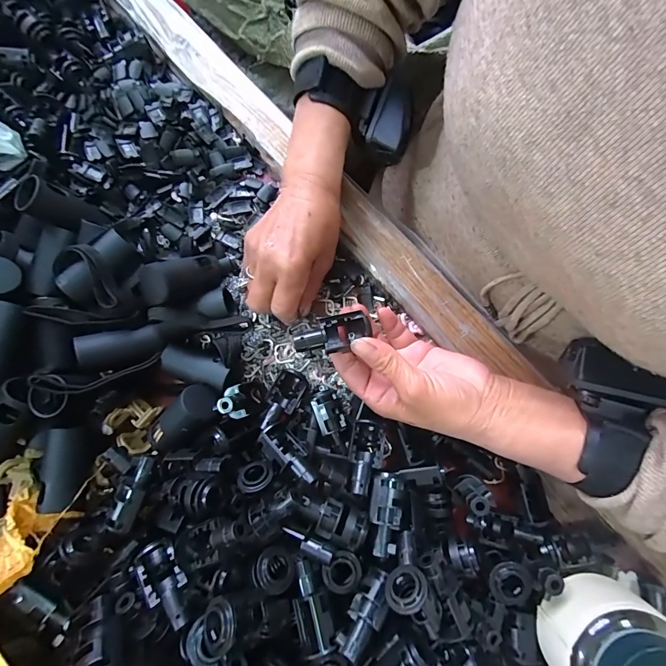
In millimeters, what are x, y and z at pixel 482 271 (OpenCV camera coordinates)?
(112, -46, 277)

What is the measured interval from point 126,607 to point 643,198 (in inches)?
13.74

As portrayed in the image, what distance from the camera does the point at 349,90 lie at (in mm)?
277

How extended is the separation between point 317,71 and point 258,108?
10.1 cm

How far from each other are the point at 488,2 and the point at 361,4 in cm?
12.3

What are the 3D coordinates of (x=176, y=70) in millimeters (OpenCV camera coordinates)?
(-155, -260, 364)

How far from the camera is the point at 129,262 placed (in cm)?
29.8

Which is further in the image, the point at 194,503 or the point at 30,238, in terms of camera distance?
the point at 30,238

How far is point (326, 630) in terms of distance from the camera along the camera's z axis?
23.1 centimetres

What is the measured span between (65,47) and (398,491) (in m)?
0.499

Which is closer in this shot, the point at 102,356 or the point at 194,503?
the point at 194,503

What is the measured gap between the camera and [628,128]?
0.469 ft

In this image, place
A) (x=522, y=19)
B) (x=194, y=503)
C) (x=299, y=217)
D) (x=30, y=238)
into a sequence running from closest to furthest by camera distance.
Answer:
(x=522, y=19) < (x=194, y=503) < (x=299, y=217) < (x=30, y=238)

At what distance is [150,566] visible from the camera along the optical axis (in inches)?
9.94

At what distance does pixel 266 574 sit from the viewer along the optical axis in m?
0.240

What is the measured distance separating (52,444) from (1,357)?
7.7 cm

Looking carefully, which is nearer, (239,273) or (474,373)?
(474,373)

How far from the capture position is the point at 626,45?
134 millimetres

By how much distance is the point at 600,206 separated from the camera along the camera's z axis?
0.159 metres

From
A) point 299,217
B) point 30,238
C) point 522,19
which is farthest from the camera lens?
point 30,238

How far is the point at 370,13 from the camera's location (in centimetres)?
26.0

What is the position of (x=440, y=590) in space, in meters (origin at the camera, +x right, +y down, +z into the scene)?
(0.071, 0.169, 0.241)

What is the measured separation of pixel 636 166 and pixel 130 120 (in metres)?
0.389
